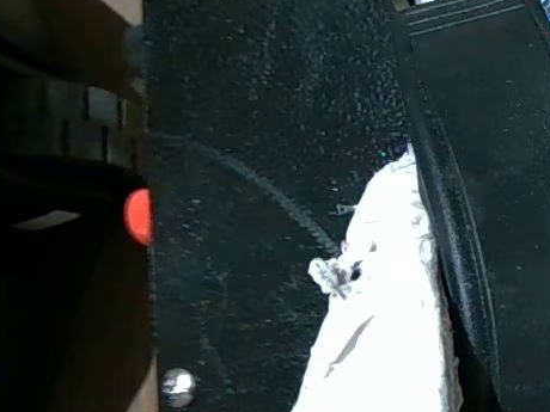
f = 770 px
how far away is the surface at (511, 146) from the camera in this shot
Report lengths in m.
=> 0.111 metres
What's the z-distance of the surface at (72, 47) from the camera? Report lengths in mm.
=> 677 millimetres
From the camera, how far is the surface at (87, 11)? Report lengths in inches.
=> 26.7 inches
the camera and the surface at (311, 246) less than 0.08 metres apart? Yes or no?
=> No
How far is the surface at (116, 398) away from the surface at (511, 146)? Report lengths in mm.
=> 501 millimetres
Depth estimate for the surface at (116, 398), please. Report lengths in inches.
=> 22.4 inches
